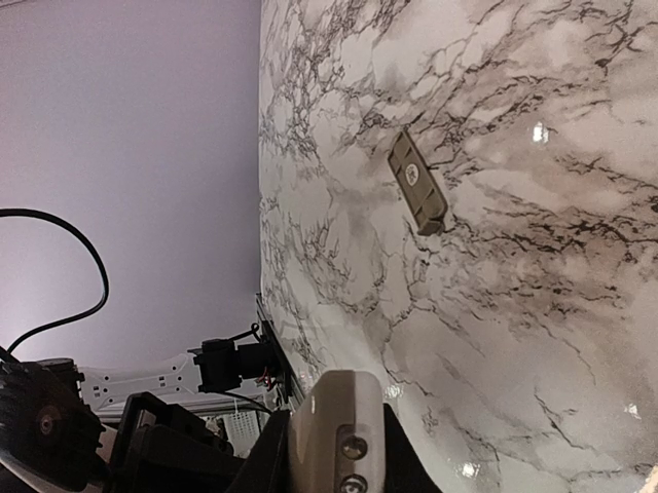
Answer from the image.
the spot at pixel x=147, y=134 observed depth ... 0.65 m
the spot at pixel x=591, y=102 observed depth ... 0.08 m
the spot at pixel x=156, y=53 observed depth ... 0.63 m
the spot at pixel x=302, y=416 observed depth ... 0.07 m
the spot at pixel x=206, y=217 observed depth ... 0.72 m
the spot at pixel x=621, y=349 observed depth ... 0.07 m
